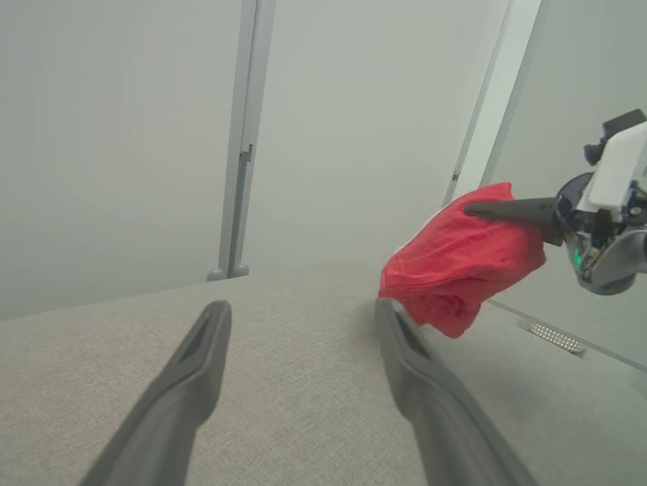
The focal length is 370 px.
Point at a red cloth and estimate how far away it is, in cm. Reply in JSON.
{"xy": [469, 255], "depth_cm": 30.6}
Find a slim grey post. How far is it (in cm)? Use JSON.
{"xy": [254, 38], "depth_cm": 64.6}
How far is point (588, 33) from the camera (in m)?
0.987
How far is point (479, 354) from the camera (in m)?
0.379
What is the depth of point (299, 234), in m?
0.933
